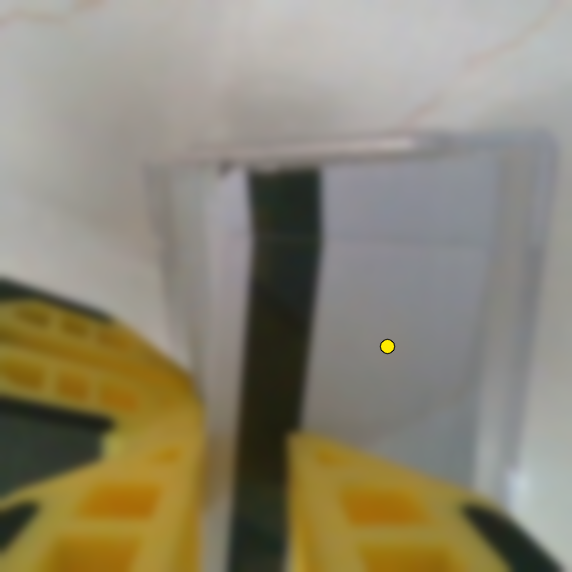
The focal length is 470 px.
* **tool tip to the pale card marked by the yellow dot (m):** 0.035
